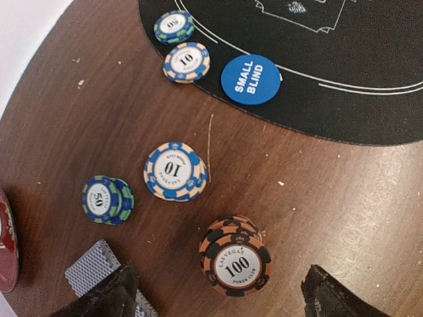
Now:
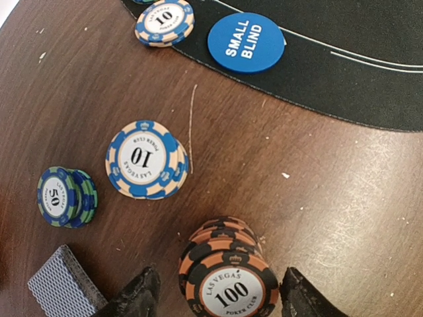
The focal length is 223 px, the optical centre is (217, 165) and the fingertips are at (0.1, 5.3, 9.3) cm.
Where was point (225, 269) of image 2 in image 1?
[232, 247]
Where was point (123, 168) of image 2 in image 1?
[158, 176]
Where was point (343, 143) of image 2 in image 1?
[327, 158]
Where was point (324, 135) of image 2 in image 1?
[312, 151]
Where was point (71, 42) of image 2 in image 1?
[107, 73]
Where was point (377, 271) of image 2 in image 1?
[363, 263]
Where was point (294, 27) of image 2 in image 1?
[289, 64]
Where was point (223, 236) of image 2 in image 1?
[232, 225]
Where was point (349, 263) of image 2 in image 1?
[335, 255]
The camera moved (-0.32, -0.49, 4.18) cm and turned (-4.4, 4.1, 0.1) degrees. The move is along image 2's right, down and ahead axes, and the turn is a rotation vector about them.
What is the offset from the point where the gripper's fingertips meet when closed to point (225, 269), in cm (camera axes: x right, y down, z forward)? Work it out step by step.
In image 1: (232, 247)
Lens distortion: too large to triangulate
Depth ≈ 8.3 cm
Right of the camera ≈ 0.3 cm
Down from the camera ≈ 4.2 cm
Offset = (right, down, depth) - fingertips = (0.3, 4.2, 8.3) - (0.1, 5.3, 9.3) = (0.2, -1.1, -1.0) cm
Between the fingers? maybe
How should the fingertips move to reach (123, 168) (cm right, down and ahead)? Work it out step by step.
In image 1: (158, 176)
Lens distortion: too large to triangulate
Depth ≈ 11.2 cm
Right of the camera ≈ -5.0 cm
Down from the camera ≈ 0.2 cm
Offset = (right, down, depth) - fingertips = (-5.0, 0.2, 11.2) - (0.1, 5.3, 9.3) = (-5.1, -5.1, 1.9) cm
Between the fingers? no
